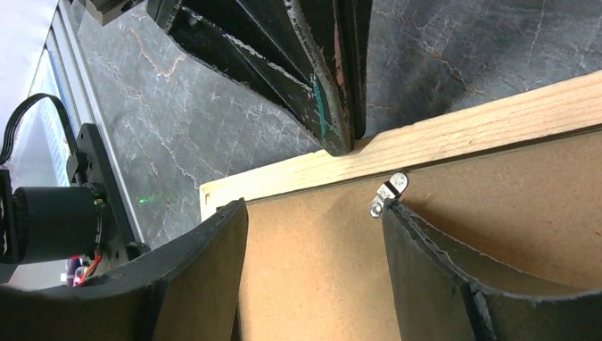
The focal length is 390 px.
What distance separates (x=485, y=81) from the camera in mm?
140

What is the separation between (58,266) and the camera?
1.451 ft

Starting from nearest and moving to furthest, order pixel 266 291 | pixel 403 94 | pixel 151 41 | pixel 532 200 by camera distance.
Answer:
pixel 532 200 < pixel 403 94 < pixel 266 291 < pixel 151 41

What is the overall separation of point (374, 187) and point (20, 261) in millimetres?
284

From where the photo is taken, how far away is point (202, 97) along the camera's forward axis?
0.267 m

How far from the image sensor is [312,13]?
0.322 ft

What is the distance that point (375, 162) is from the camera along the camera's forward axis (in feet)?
0.485

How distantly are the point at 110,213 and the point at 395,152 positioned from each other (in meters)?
0.278

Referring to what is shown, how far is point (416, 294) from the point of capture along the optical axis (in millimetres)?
101

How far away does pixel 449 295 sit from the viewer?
74 millimetres

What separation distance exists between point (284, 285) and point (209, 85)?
144 mm

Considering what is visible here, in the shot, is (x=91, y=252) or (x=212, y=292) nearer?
(x=212, y=292)

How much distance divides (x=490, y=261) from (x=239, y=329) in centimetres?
16.4

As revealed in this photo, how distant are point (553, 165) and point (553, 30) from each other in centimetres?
4.7

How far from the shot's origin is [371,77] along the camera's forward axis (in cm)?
17.5

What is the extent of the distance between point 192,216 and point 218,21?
17.7 centimetres

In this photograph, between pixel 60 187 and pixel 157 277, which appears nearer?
pixel 157 277

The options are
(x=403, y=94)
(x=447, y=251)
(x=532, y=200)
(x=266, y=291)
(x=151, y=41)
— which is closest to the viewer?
(x=447, y=251)

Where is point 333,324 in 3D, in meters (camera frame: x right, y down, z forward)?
(0.014, 0.068, 0.171)

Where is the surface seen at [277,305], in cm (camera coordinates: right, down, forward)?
(-1.1, 6.8, 19.5)

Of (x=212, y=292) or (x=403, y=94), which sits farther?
(x=403, y=94)

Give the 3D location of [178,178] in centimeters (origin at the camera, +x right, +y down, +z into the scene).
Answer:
(-8.8, 0.5, 28.4)

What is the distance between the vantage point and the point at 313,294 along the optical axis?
18.0 centimetres
